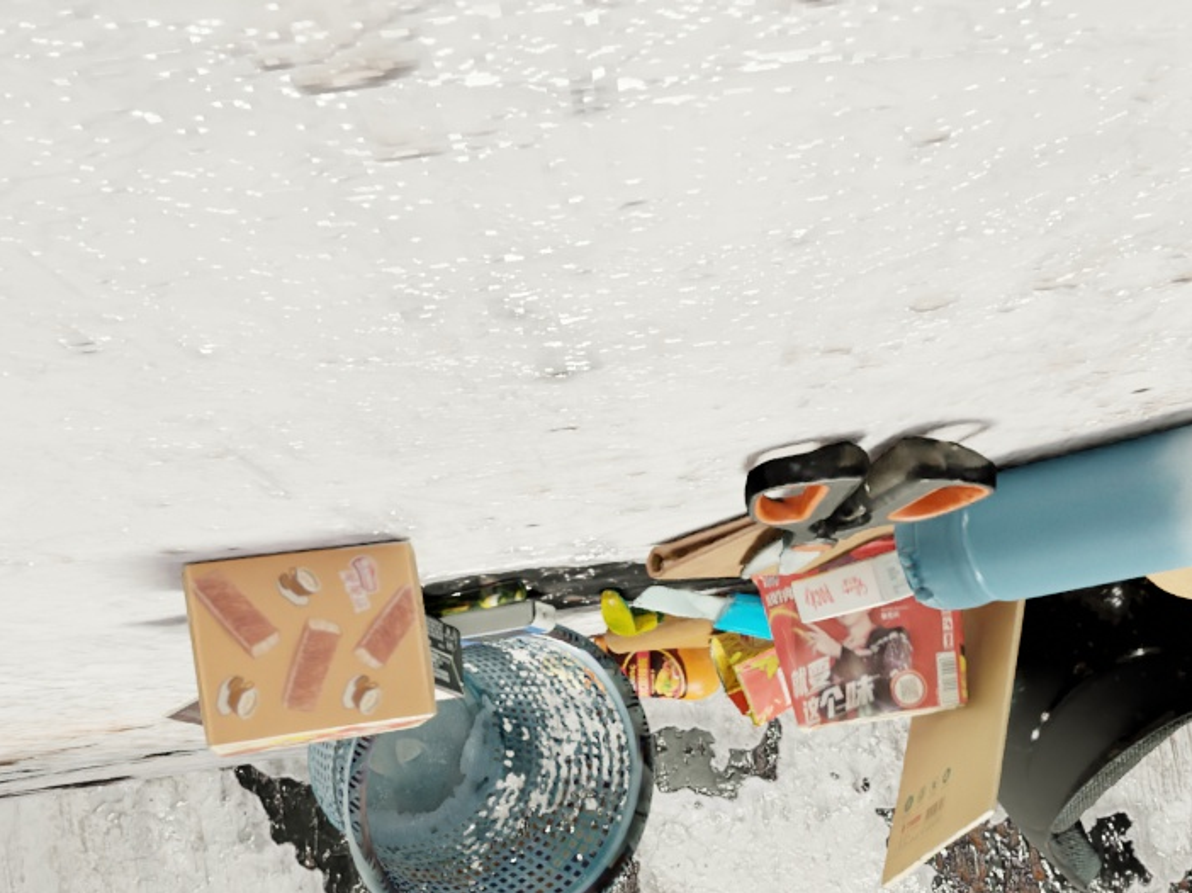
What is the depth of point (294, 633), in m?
0.649
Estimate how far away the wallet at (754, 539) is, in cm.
79.8
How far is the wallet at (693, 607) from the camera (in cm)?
119.1
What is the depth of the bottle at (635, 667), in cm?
131.6
